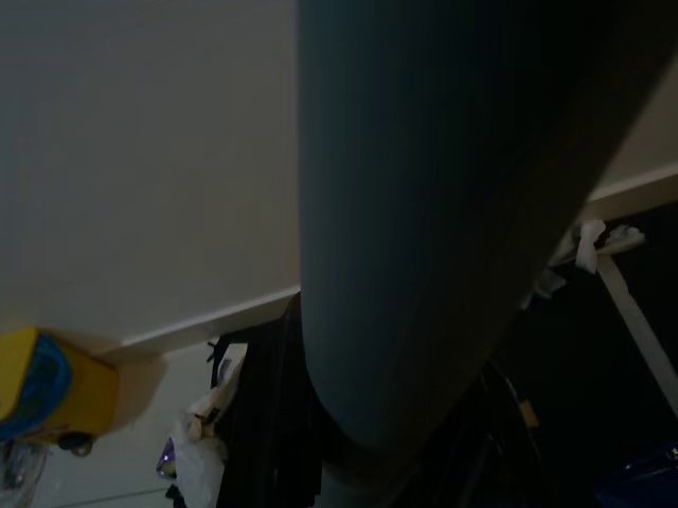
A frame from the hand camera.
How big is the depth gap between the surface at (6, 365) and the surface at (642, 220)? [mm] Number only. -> 140
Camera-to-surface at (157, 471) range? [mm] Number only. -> 818
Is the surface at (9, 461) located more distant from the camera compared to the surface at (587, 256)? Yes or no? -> yes
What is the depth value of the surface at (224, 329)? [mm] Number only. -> 896
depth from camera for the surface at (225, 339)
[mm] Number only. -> 904
